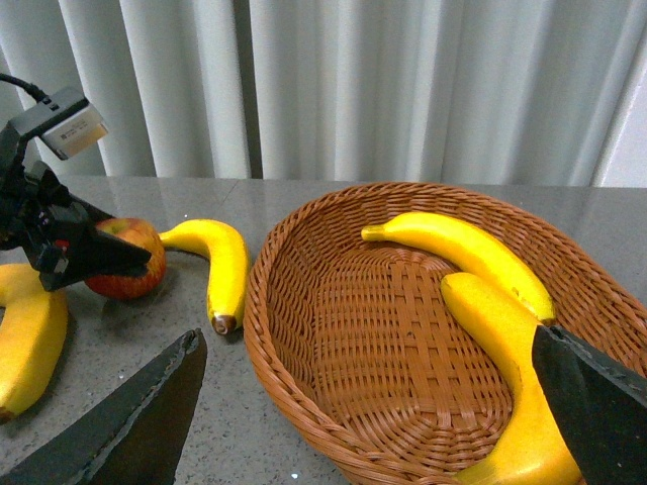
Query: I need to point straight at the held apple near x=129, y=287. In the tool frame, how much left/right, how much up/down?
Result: Left 173 millimeters; down 129 millimeters
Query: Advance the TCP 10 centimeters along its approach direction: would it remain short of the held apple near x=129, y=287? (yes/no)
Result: Yes
